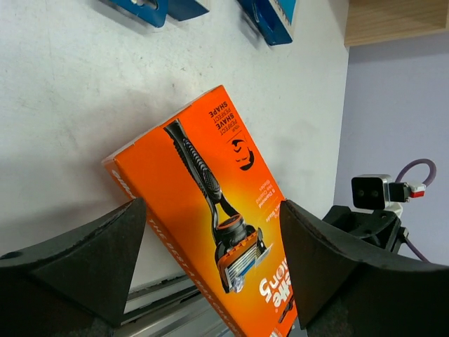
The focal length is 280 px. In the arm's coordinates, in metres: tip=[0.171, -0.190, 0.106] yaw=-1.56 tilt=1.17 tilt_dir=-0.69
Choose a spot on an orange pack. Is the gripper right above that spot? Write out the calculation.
Orange pack: pixel (198, 171)
Going straight down, the gripper lands at: (182, 198)
Offset right in the picture ≈ 0.015 m
Offset up in the picture ≈ 0.015 m
Picture right, in the arm's axes = (cos(yaw), sin(yaw)) = (cos(-1.56), sin(-1.56)) = (0.011, -1.000)
Picture up, in the arm's axes = (-sin(yaw), cos(yaw)) = (1.000, 0.011)
Move = offset right × picture right + offset up × picture up = 0.015 × (0.011, -1.000) + 0.015 × (1.000, 0.011) = (0.015, -0.015) m
New position = tip + move = (0.171, -0.190) + (0.015, -0.015) = (0.186, -0.205) m
Length of the move = √(0.015² + (-0.015)²) = 0.021 m
Lined up (within 0.02 m)? 0.021 ≥ 0.02, so no
